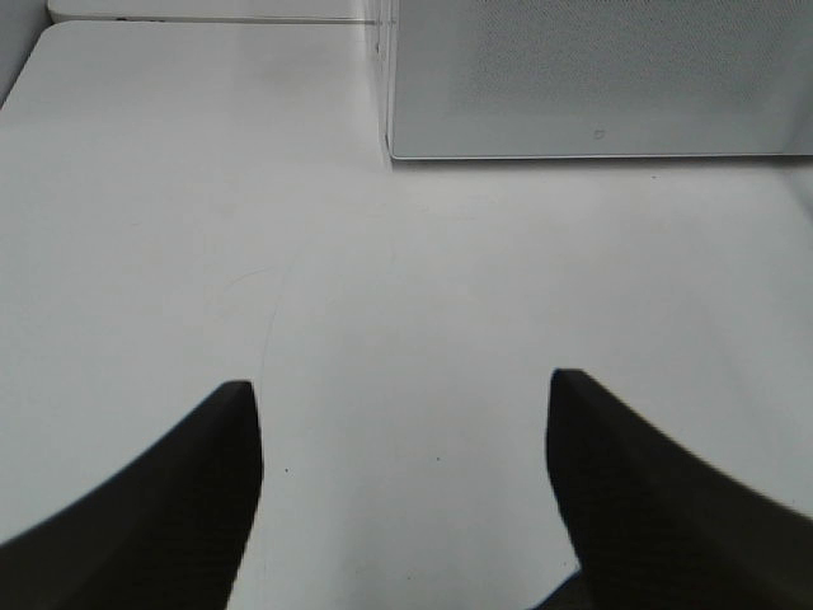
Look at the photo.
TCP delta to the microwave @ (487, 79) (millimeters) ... right by 67, then up by 44, then forward by 382
